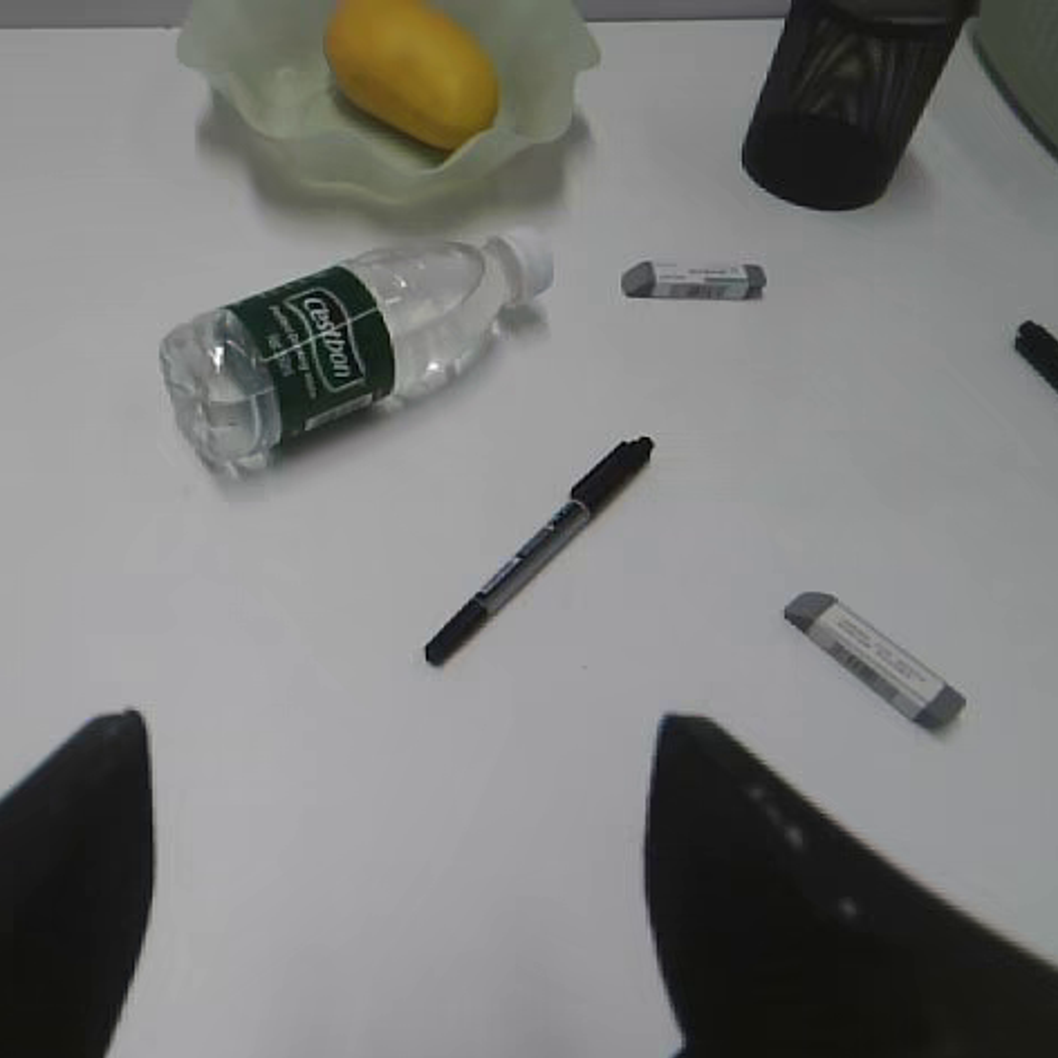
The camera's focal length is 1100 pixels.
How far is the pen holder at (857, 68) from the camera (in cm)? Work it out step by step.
Physical span ≈ 7.5 cm
Edges: (774, 56), (918, 118)
Apparent span = √((918 - 774)² + (118 - 56)²) = 157 px
Distance = focal length × physical span / apparent span = 1100 × 7.5 / 157 = 52.5 cm
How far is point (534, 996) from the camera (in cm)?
32.9
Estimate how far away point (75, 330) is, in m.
0.50
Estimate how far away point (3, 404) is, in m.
0.47
